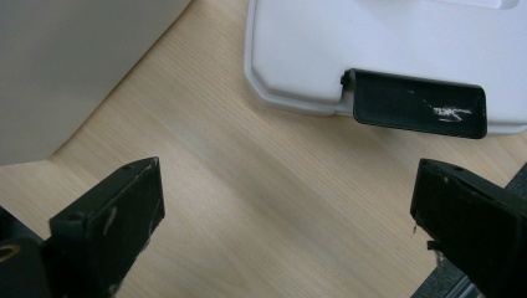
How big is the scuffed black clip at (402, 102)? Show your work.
Physical size ~ 6.6 cm
Opposite edges: (355, 96), (485, 113)
Size in the image = sqrt((485 - 355)**2 + (113 - 96)**2) = 131 px
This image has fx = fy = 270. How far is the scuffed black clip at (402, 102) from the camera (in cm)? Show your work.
Distance from the camera = focal length * physical size / size in the image = 270 * 6.6 / 131 = 13.6 cm
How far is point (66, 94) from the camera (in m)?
0.14
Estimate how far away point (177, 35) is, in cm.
17.3
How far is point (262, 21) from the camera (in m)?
0.15
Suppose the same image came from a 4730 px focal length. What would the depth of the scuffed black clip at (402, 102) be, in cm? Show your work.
Distance from the camera = focal length * physical size / size in the image = 4730 * 6.6 / 131 = 238.3 cm
